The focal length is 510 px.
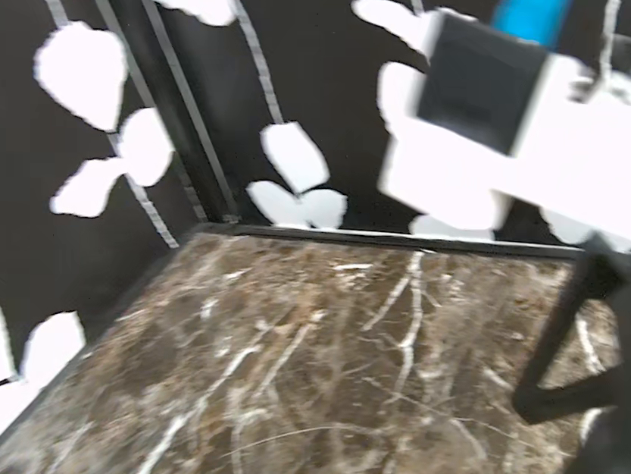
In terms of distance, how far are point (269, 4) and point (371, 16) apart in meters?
0.11

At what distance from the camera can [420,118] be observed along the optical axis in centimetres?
12.5

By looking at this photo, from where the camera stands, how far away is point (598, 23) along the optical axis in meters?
0.42

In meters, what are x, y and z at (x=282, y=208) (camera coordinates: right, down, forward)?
(-0.036, -0.035, 0.742)

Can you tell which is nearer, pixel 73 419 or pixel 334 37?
pixel 73 419

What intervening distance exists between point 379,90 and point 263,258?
22.2 cm

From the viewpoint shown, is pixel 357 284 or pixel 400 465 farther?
pixel 357 284

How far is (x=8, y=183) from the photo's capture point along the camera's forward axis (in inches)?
21.88

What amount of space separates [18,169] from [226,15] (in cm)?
24.3

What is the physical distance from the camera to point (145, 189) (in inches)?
26.87

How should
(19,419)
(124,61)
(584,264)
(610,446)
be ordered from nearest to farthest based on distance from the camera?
1. (610,446)
2. (584,264)
3. (19,419)
4. (124,61)

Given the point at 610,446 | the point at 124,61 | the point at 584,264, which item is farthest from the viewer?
the point at 124,61

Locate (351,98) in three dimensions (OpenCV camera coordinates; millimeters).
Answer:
(46, -146, 589)

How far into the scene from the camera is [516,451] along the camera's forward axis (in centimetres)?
34.8

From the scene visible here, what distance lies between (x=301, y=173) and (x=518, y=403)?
0.52 m

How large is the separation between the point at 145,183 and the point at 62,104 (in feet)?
0.39

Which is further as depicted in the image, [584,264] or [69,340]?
[69,340]

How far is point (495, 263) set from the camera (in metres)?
0.51

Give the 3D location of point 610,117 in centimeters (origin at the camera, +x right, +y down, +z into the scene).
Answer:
(7.2, -2.8, 11.2)

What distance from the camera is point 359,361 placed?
462 mm

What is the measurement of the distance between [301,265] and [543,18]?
0.49 m

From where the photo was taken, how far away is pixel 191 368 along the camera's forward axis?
51.8 centimetres

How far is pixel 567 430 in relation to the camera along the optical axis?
0.34 meters
